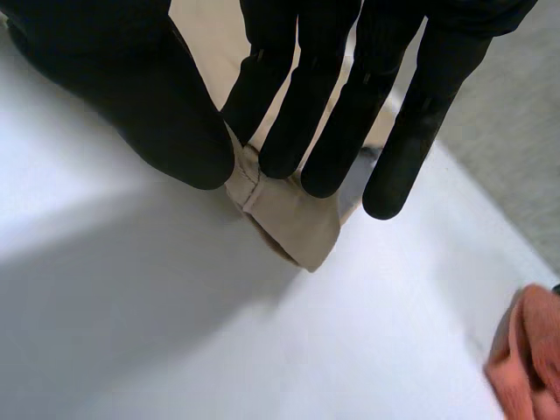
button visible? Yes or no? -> no
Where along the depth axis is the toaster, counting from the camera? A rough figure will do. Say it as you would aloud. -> not found
